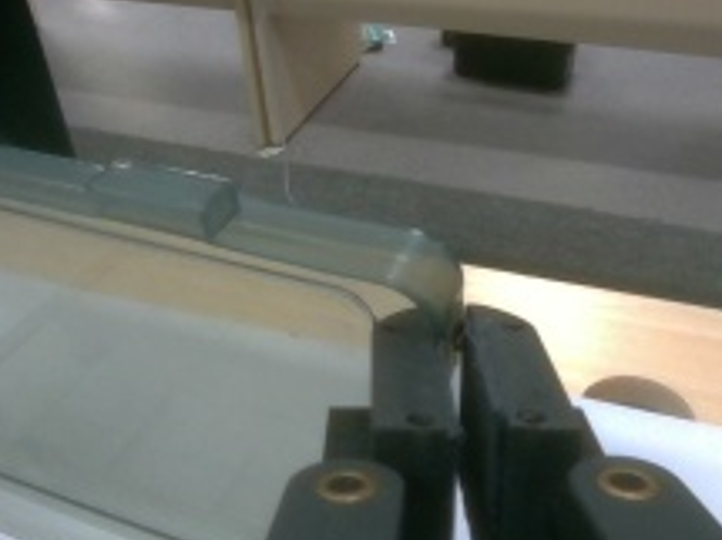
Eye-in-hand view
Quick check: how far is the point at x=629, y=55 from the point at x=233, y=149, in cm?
121.5 centimetres

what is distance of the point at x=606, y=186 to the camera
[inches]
64.3 inches

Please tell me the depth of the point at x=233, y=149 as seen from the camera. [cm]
184.9 centimetres

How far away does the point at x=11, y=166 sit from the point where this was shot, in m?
0.160 metres

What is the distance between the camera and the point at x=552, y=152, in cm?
176.1 centimetres

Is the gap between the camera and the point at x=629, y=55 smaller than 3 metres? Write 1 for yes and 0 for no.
1

